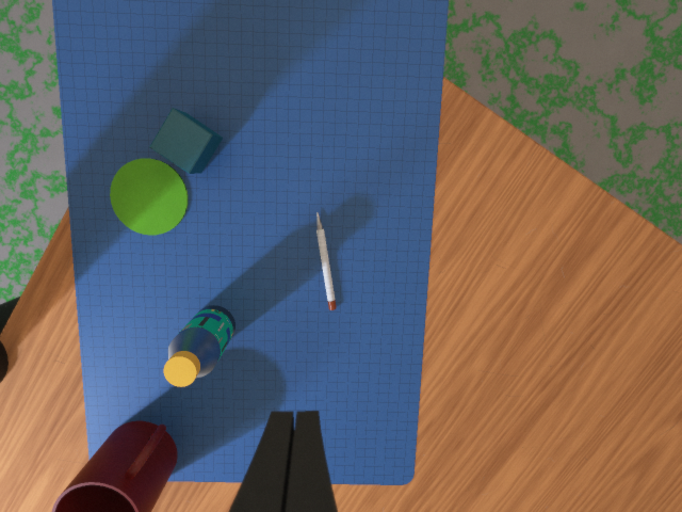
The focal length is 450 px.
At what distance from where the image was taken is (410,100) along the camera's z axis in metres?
0.494

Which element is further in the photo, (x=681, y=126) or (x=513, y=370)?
(x=681, y=126)

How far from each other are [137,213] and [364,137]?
268mm

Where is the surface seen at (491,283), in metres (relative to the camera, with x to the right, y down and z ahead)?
(0.179, 0.032, 0.536)

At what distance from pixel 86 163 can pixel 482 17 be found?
108.4 cm

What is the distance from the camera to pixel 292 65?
19.08 inches

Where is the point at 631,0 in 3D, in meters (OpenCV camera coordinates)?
(0.762, -0.670, 1.188)

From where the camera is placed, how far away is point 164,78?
0.485m

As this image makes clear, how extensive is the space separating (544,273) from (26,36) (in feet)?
4.503

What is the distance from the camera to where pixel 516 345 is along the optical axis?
551 millimetres

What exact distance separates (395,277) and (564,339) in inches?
8.73

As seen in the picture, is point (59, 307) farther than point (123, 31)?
Yes

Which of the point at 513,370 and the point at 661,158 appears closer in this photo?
the point at 513,370

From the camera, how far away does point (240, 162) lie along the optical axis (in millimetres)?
503

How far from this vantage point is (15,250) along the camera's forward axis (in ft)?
4.209

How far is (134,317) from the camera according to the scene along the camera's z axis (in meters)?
0.535

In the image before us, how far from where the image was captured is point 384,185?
51.1 cm
